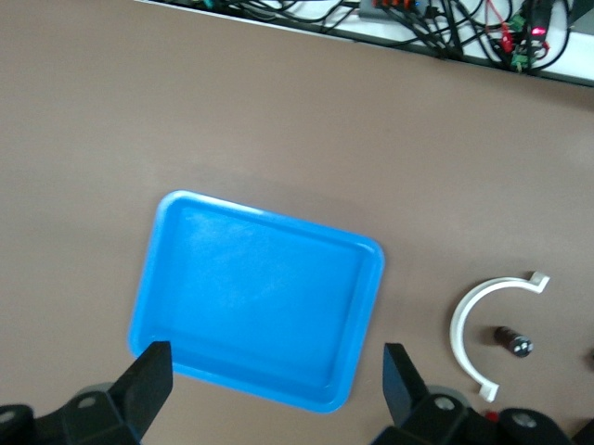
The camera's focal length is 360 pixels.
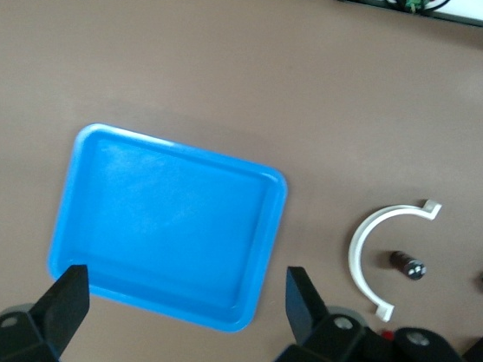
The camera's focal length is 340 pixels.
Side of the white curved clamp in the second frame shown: right.
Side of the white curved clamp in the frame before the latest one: right.
